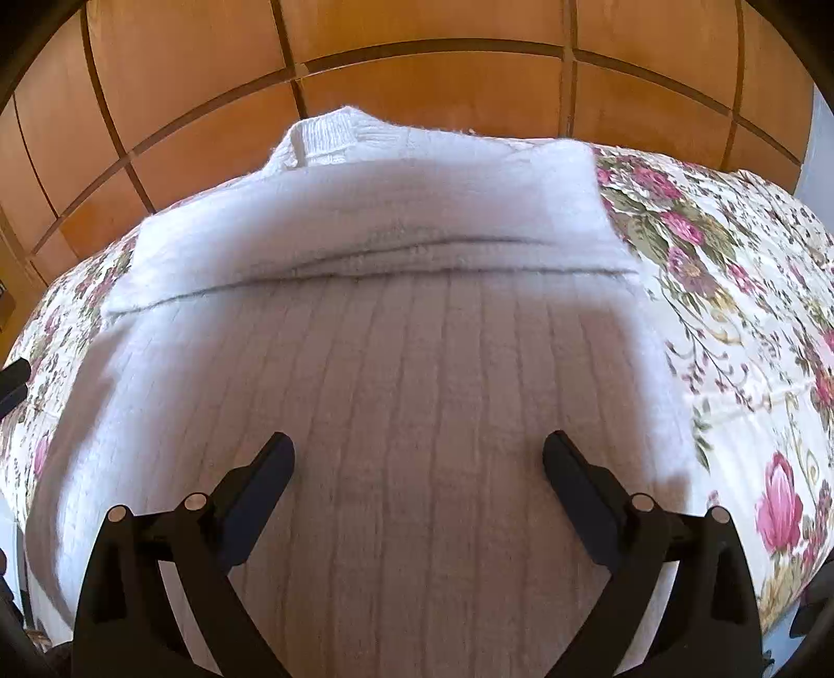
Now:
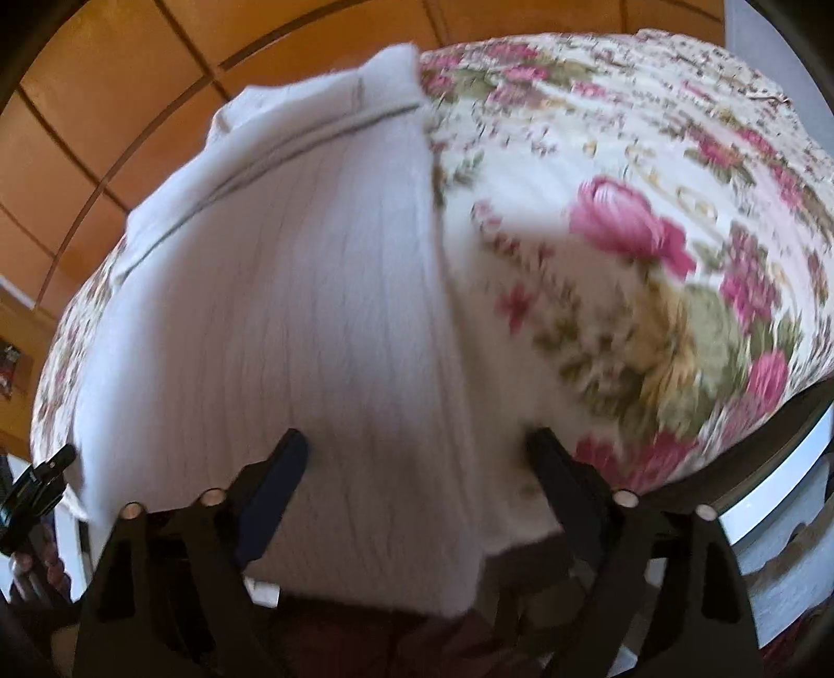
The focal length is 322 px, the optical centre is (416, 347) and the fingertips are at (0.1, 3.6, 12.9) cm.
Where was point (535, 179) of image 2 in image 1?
[741, 449]
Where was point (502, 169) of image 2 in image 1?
[723, 432]
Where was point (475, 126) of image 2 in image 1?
[681, 328]
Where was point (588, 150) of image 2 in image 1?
[767, 403]
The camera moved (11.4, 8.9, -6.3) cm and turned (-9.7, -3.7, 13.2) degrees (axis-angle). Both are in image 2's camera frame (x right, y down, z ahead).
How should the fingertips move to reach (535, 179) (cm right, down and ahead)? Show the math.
Same point in image 1: (741, 449)
Lens distortion: too large to triangulate
Estimated depth ≈ 14.4 cm
Right of the camera ≈ 6.3 cm
Down from the camera ≈ -8.9 cm
From the fingertips = (right, down, depth) - fingertips = (6.3, -8.9, 14.4) - (0.1, 3.6, 12.9) = (6.2, -12.5, 1.5) cm
Between the fingers? no
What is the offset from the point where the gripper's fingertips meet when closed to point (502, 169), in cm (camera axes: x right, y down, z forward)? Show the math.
Same point in image 1: (723, 432)
Lens distortion: too large to triangulate
Estimated depth ≈ 15.4 cm
Right of the camera ≈ 4.8 cm
Down from the camera ≈ -9.9 cm
From the fingertips = (right, down, depth) - fingertips = (4.8, -9.9, 15.4) - (0.1, 3.6, 12.9) = (4.7, -13.5, 2.5) cm
Between the fingers? no
